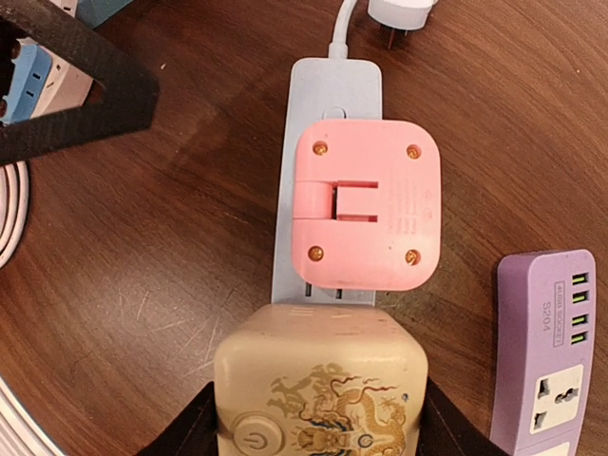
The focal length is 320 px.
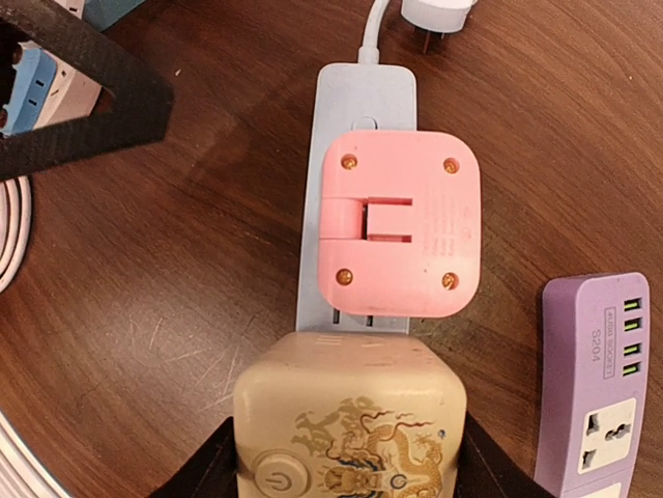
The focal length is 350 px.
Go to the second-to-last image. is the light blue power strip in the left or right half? Left.
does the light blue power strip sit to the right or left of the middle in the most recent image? Left.
